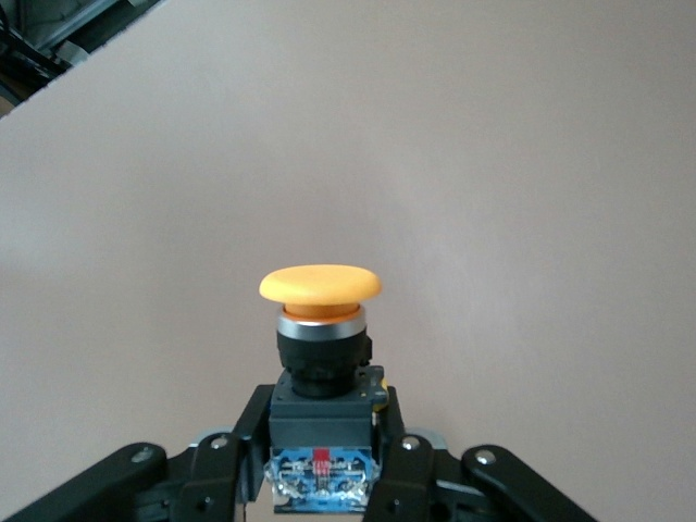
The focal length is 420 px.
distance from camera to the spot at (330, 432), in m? 0.126
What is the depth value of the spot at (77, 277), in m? 0.473
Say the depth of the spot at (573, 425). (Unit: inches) 10.6
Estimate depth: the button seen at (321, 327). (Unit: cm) 12.5
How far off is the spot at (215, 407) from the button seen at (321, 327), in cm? 27.9
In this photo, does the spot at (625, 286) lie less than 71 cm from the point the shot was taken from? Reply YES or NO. YES
